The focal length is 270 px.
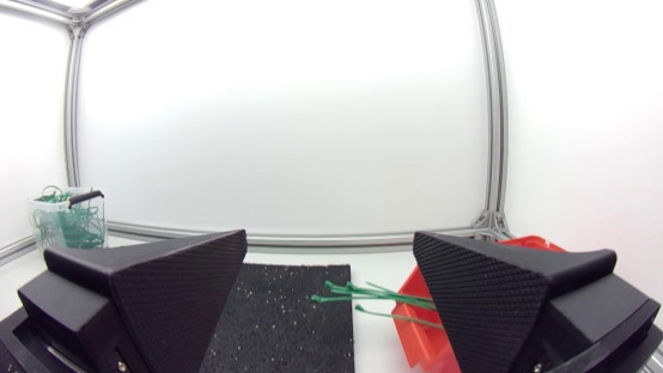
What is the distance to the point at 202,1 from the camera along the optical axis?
55.1 cm

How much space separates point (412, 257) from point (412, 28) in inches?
21.35

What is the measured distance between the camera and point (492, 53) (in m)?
0.515

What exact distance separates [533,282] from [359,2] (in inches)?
26.73

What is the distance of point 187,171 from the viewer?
65.0 centimetres

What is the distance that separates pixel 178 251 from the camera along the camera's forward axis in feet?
0.224

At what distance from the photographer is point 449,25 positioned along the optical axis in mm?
543

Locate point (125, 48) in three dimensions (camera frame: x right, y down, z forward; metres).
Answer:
(-0.647, -0.414, 0.581)

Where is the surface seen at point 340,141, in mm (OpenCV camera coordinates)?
(21, -103, 618)

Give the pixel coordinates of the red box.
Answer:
[417,344]

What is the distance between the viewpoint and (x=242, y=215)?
26.23 inches

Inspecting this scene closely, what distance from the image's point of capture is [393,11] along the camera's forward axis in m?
0.544

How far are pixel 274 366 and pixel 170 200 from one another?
0.580 m

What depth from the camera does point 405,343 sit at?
25.7 centimetres

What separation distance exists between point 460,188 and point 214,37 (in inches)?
28.84

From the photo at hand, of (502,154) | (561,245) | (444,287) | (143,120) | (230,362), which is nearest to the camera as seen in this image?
(444,287)

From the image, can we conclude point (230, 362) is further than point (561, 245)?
No

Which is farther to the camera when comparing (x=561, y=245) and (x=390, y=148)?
(x=390, y=148)
